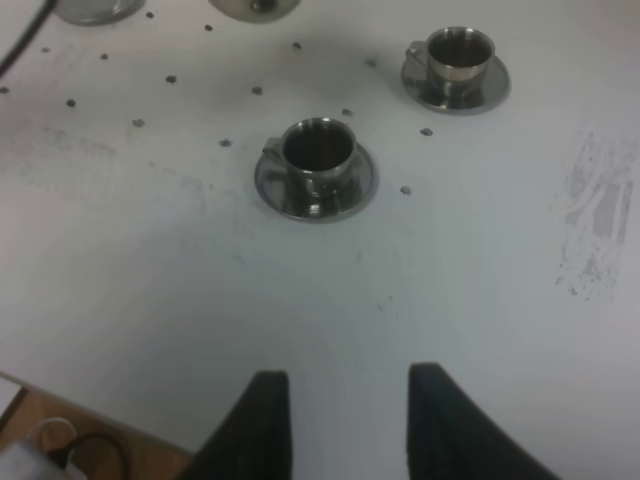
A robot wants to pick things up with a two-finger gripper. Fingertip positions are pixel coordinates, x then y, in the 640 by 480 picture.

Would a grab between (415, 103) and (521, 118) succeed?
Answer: No

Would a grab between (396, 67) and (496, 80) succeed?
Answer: Yes

